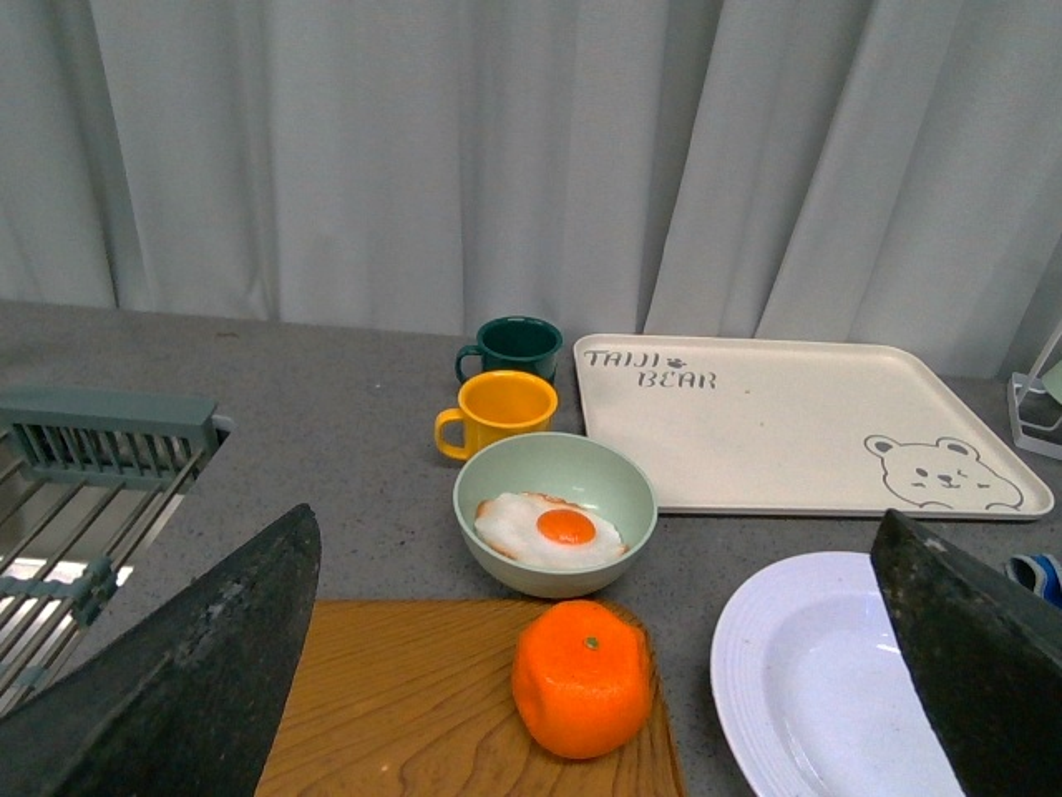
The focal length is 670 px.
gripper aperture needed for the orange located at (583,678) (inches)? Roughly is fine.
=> About 3 in across.
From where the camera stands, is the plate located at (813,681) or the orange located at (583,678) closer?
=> The orange, it seems.
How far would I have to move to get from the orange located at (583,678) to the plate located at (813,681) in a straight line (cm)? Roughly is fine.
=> ~16 cm
